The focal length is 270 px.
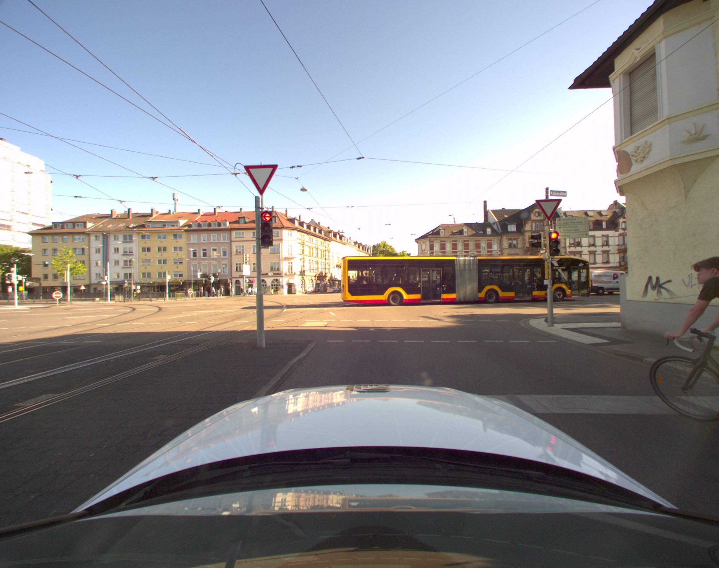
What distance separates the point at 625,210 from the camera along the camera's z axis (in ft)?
24.5

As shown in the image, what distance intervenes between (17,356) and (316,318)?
7712 millimetres

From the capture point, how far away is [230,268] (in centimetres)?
5815

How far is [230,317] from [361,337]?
8077mm

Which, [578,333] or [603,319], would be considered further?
[603,319]

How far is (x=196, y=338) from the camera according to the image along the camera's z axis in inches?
299

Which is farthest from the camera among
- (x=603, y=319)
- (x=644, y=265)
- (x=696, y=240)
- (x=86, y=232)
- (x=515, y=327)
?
(x=86, y=232)

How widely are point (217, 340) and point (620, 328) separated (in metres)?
11.3

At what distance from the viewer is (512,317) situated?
37.0 ft

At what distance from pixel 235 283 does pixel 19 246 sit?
7197 centimetres

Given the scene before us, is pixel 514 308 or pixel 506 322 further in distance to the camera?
pixel 514 308

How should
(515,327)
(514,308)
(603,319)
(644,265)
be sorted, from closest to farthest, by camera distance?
(644,265)
(515,327)
(603,319)
(514,308)

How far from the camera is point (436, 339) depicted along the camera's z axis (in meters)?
7.22

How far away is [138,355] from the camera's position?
563cm

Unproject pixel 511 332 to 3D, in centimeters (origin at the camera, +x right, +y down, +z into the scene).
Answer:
(440, 149, 804)

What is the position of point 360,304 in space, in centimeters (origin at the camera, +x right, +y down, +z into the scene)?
(-29, 151, 1833)

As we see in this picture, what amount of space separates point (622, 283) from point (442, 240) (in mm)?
51417

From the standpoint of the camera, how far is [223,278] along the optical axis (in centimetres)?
5821

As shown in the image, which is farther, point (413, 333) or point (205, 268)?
point (205, 268)

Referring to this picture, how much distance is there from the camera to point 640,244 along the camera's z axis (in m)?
7.19

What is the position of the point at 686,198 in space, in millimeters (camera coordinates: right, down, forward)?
(7291, -1877, 6096)

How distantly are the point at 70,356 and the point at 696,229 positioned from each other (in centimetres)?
1375

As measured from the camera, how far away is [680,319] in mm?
2880
